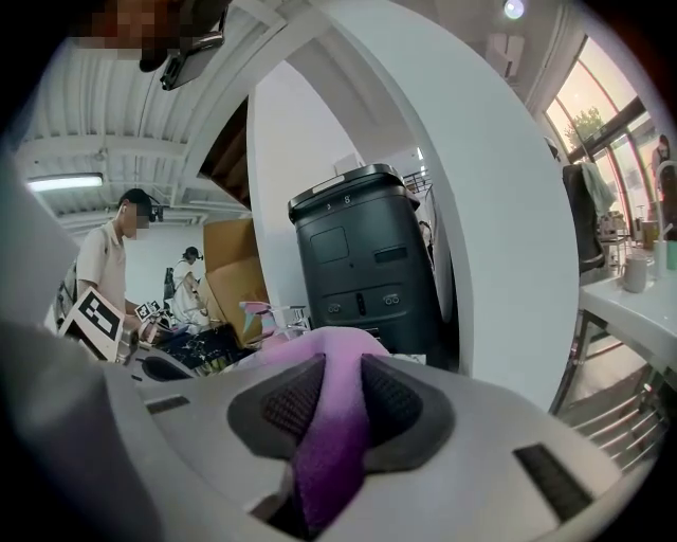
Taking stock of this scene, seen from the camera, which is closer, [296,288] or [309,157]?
[296,288]

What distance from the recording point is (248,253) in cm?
89.4

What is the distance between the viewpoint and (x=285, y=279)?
0.838 metres

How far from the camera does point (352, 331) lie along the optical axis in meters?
0.119

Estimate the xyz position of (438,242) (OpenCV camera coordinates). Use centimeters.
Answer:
(50.6, -17.3, 74.4)

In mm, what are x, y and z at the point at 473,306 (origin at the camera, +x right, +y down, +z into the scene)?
(209, 47, 208)

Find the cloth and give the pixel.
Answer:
(330, 430)

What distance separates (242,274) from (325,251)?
56.6 centimetres

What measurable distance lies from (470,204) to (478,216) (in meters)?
0.021

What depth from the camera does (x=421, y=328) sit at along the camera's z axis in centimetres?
53.6

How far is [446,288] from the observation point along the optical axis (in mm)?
715

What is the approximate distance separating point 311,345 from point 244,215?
412.0cm

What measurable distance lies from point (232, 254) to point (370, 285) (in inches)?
30.12

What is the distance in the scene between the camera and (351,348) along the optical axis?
0.361ft

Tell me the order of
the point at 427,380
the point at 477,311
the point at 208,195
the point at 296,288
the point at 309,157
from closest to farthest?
the point at 427,380, the point at 477,311, the point at 296,288, the point at 309,157, the point at 208,195

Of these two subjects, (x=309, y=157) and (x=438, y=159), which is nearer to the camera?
(x=438, y=159)

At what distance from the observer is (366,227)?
0.557m

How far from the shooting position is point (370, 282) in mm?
571
